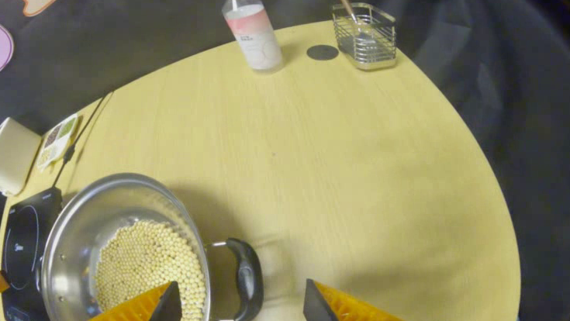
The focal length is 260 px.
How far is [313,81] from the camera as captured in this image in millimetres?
361

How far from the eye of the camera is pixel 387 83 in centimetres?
33.4

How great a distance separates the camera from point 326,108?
0.326m

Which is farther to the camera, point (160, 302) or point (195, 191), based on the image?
point (195, 191)

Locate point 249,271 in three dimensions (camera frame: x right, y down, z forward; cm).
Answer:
(-2.4, 9.2, 16.3)

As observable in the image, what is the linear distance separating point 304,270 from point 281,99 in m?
0.259

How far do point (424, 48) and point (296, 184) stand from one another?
59.9 centimetres

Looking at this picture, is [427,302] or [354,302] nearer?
[354,302]

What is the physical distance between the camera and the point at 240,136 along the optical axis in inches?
12.92

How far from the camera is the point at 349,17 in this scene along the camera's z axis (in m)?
0.308

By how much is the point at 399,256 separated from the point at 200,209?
0.759ft

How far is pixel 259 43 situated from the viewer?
0.336 meters

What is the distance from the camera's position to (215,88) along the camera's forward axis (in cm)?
40.0

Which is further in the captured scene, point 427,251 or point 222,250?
point 222,250

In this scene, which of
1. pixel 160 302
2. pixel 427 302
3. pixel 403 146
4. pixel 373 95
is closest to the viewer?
pixel 160 302

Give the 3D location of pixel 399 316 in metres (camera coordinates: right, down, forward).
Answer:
(0.122, 0.162, 0.177)

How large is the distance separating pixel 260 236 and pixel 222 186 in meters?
0.086

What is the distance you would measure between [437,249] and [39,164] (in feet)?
2.675

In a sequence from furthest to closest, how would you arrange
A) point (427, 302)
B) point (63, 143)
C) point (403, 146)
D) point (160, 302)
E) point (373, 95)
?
1. point (63, 143)
2. point (373, 95)
3. point (403, 146)
4. point (427, 302)
5. point (160, 302)

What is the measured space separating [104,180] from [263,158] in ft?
0.653

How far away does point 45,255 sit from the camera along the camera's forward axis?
0.188 metres

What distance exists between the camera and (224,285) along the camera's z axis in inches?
8.73

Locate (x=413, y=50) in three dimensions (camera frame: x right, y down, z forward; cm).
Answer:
(36.0, -34.5, 54.6)
